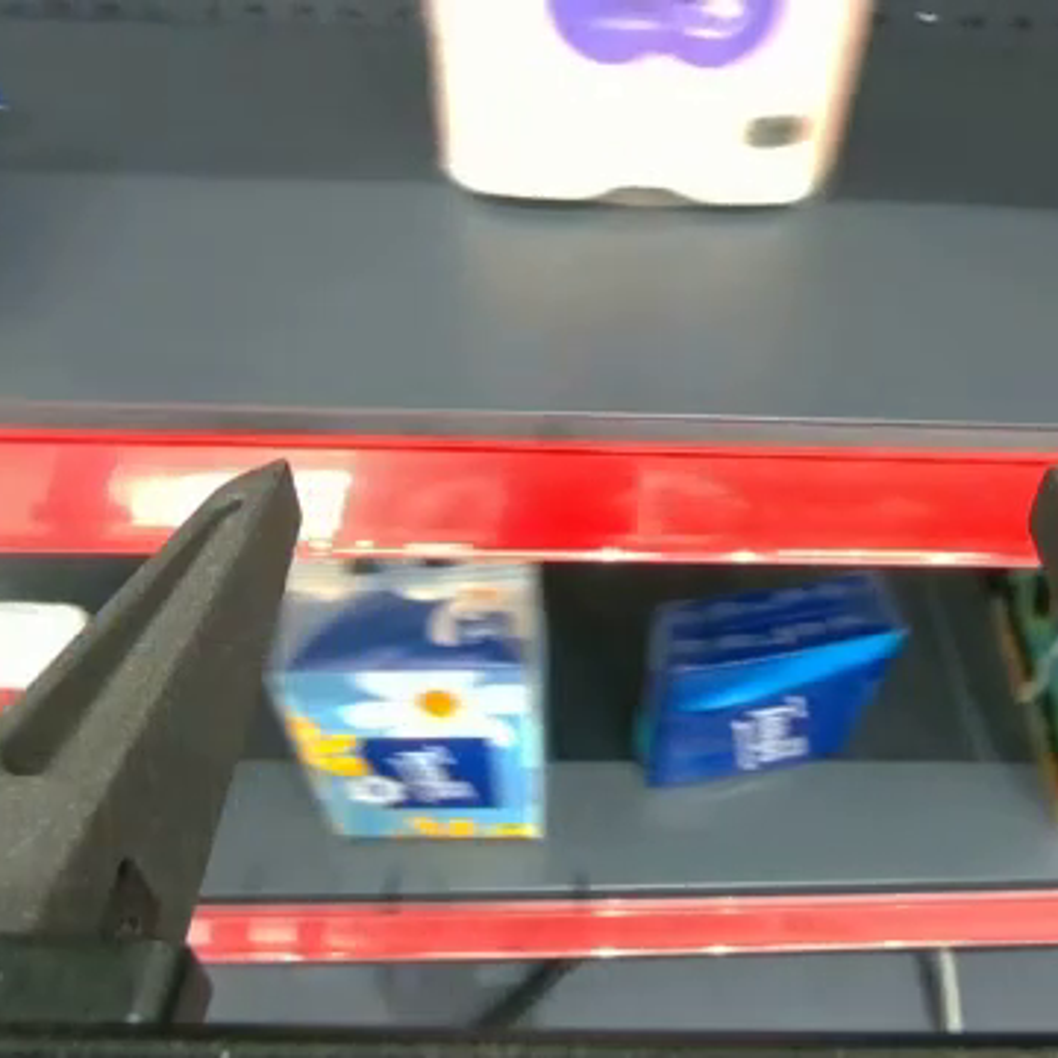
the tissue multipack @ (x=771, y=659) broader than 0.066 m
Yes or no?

Yes.

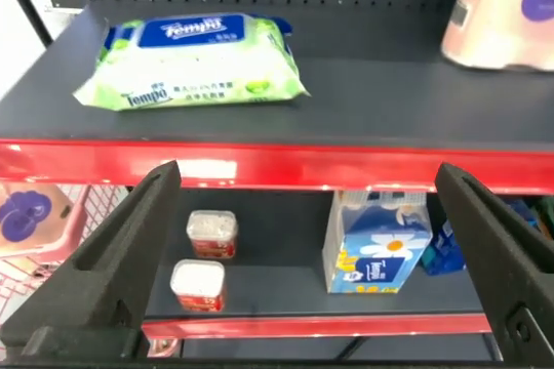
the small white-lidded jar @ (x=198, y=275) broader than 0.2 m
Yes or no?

No.

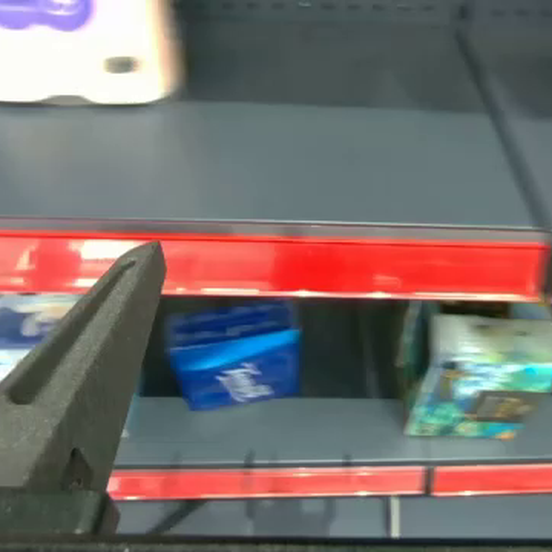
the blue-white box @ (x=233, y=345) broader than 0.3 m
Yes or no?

No.

